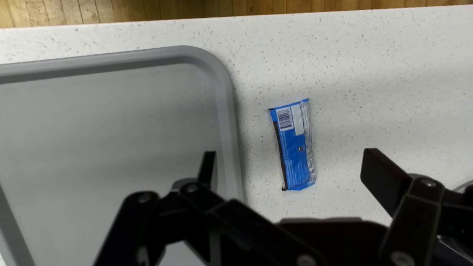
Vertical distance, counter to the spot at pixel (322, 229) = 11 inches
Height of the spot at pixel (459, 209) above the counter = 11 inches
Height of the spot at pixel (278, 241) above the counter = 11 inches
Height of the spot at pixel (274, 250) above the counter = 11 inches
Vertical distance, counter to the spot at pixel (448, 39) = 0 inches
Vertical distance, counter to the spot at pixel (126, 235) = 10 inches
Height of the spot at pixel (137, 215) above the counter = 10 inches
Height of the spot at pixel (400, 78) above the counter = 0 inches
